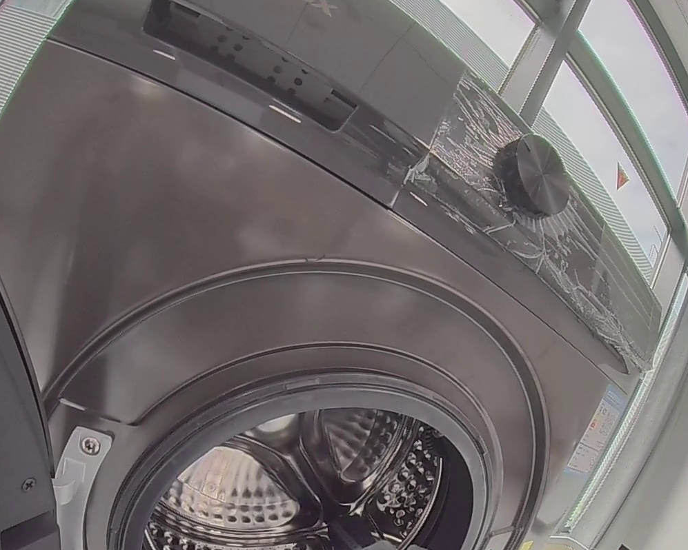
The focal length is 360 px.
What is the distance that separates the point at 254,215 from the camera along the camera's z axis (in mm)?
187

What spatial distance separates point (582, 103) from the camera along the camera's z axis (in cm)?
124.8

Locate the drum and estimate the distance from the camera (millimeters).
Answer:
(285, 501), 509 millimeters

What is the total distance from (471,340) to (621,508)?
2.259 m

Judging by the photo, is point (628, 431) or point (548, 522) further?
point (628, 431)

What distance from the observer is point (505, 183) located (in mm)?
226

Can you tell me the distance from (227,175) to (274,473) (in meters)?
0.471

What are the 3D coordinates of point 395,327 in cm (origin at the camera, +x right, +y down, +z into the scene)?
(3.2, 3.3, 22.6)

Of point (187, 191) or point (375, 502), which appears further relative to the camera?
point (375, 502)

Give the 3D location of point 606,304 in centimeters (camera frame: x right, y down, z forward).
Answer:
(23.7, 1.6, 27.5)

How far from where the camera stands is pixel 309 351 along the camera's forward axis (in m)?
0.209

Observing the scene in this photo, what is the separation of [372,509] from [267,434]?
9.52 inches

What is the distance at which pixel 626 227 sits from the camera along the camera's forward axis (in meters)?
1.484

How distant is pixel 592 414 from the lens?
299 millimetres

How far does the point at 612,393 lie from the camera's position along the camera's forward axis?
31.1 cm

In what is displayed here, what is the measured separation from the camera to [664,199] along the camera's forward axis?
1.522m

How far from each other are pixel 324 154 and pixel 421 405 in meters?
0.169

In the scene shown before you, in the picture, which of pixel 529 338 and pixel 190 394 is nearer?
pixel 190 394
